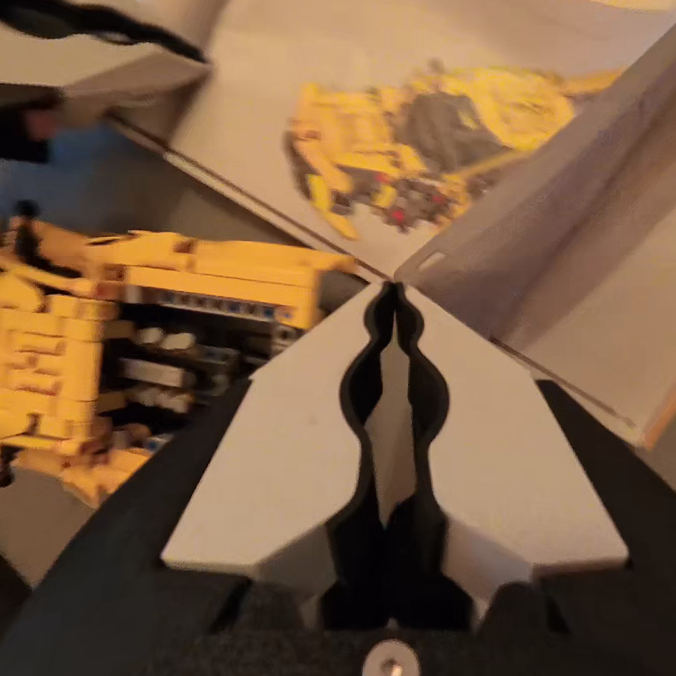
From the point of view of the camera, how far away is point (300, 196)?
231 mm

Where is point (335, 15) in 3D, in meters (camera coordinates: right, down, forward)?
(0.001, -0.147, 0.221)

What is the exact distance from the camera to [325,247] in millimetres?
229

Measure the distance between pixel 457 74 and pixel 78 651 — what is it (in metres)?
0.226

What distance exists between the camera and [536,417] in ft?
0.271

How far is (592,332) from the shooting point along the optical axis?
19.1 cm

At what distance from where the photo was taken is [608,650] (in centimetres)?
5.0

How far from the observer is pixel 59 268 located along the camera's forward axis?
0.800ft

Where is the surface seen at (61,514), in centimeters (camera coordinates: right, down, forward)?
(-15.3, 9.9, 29.8)

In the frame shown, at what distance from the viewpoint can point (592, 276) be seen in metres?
0.191

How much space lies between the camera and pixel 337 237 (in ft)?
0.746

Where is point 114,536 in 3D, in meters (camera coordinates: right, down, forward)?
(-0.030, 0.027, 0.072)

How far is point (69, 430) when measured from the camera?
0.675ft
